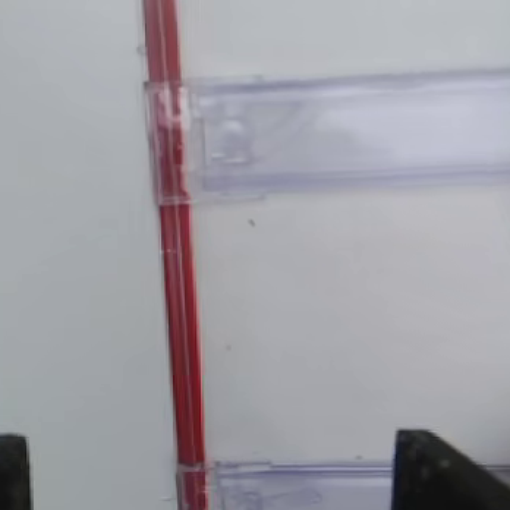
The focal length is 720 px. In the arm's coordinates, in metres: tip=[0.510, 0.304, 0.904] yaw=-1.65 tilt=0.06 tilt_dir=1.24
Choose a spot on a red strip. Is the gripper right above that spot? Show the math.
Red strip: pixel (157, 57)
Spot straight below the gripper: (229, 262)
Error right in the image ≈ -0.023 m
Error up in the image ≈ 0.066 m
Image right, in the arm's axes = (cos(yaw), sin(yaw)) = (cos(-1.65), sin(-1.65)) = (-0.079, -0.997)
Image up, in the arm's axes = (-sin(yaw), cos(yaw)) = (0.997, -0.079)
Move = error right × image right + error up × image up = -0.023 × (-0.079, -0.997) + 0.066 × (0.997, -0.079) = (0.068, 0.018) m
Goal = tip + move = (0.510, 0.304) + (0.068, 0.018) = (0.578, 0.322) m
Length of the move = √(0.068² + 0.018²) = 0.070 m
Lined up (within 0.02 m)? 0.070 ≥ 0.02, so no
